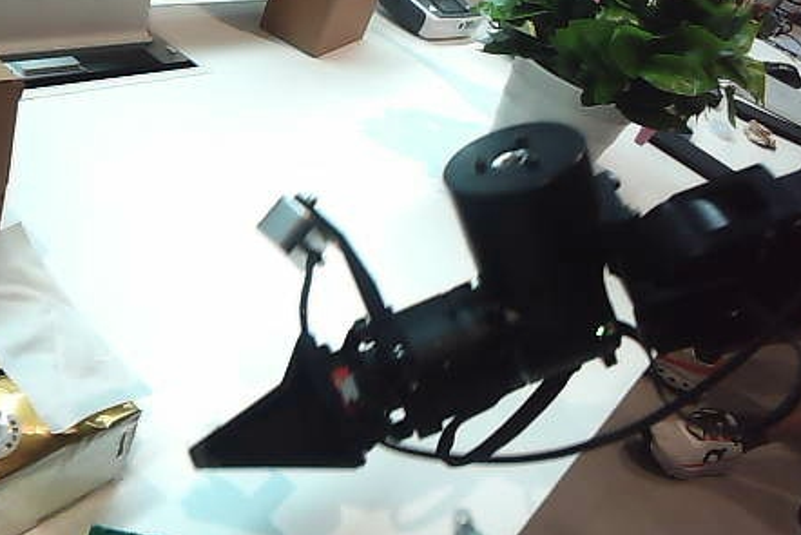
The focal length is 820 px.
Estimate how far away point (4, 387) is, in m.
0.401
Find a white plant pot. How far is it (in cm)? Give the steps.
Position in the image: (535, 97)
Edges: (504, 91), (622, 131)
Span in the image = sqrt((622 - 504)^2 + (131 - 91)^2) = 125 px
Actual span: about 13.8 cm
Depth = focal length * actual span / span in the image = 820 * 13.8 / 125 = 90.5 cm
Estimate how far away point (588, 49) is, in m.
0.856
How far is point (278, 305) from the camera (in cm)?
63.3
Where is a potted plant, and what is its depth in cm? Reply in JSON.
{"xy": [649, 46], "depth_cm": 83.4}
